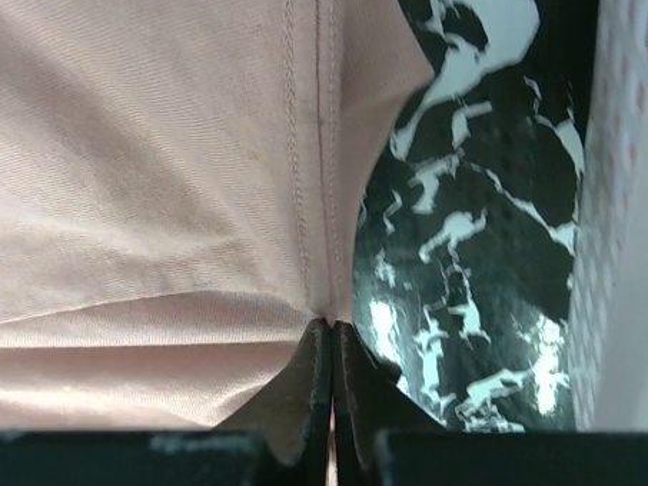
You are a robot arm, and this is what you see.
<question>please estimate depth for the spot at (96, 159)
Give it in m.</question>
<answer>0.141 metres, roughly.</answer>
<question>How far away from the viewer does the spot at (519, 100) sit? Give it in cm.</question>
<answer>Its depth is about 14.5 centimetres.</answer>
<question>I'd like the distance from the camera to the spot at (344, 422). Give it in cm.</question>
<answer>About 8.3 centimetres from the camera.</answer>
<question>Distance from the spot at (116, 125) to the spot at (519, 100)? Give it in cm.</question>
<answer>It's about 10.2 centimetres.</answer>
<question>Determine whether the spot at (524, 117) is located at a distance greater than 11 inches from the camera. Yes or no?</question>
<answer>No</answer>
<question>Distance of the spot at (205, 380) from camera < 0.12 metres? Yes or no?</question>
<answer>No</answer>
